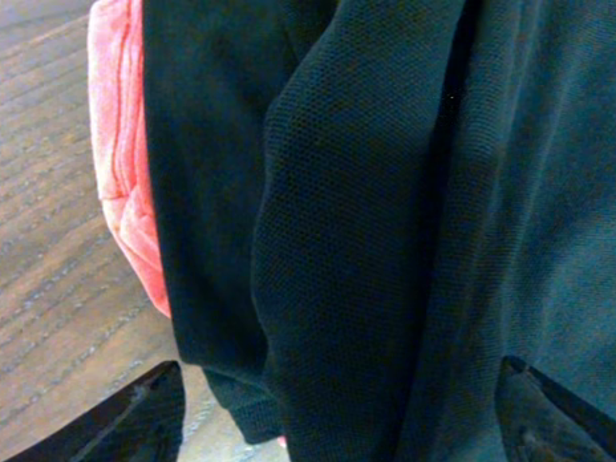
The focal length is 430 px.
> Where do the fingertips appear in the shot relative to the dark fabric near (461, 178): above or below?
below
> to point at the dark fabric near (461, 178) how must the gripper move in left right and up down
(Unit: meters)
0.027 metres to the right / 0.044 metres up
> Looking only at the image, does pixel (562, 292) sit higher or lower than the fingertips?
higher
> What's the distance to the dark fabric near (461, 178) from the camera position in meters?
approximately 0.092 metres
